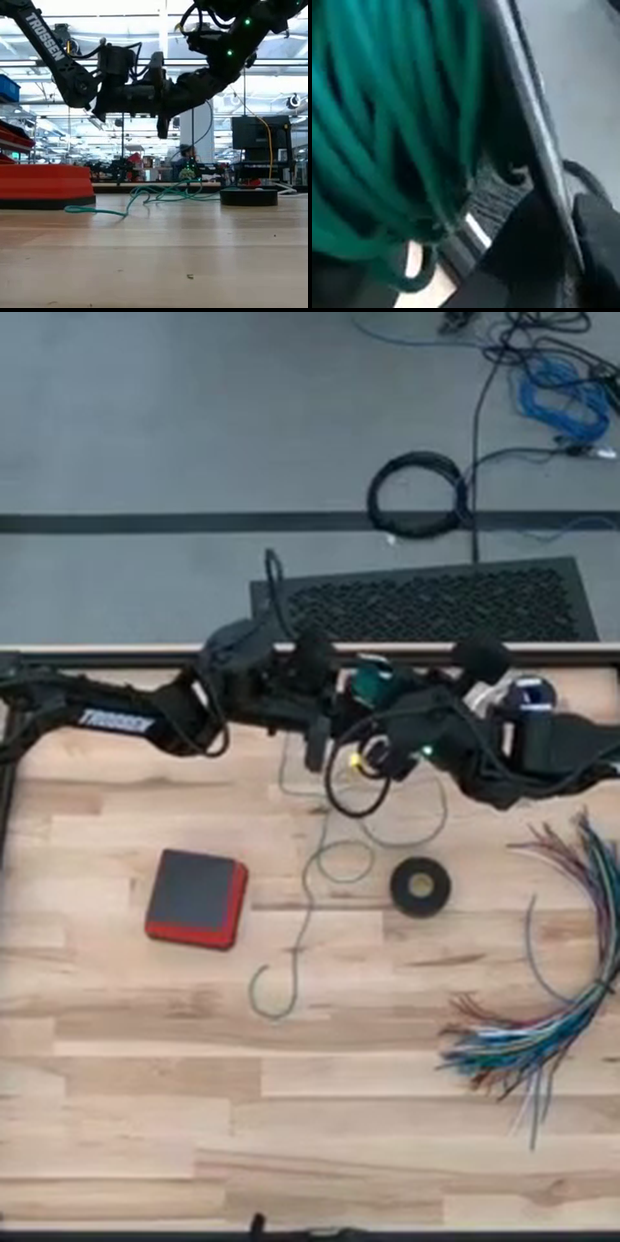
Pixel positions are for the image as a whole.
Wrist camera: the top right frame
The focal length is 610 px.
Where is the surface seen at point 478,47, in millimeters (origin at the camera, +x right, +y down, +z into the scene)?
(2, -15, 87)

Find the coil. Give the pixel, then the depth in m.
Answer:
(341, 90), 0.090 m

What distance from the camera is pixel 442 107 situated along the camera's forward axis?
0.294 feet

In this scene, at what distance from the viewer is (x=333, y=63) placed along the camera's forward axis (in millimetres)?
90

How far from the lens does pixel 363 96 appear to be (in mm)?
91

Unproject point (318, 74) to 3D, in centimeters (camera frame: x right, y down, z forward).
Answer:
(-2.1, -1.2, 9.0)

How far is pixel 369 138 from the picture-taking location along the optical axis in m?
0.09

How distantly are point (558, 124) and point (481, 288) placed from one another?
174.3 centimetres

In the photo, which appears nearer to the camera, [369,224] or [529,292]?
[529,292]

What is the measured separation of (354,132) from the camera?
9.2cm

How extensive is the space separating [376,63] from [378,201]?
0.02 m

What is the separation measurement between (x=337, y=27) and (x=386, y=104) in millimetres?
13

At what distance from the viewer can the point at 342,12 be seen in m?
0.09

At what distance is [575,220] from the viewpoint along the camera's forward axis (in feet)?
0.30

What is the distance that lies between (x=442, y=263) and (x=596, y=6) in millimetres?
2101

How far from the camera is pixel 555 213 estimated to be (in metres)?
0.09
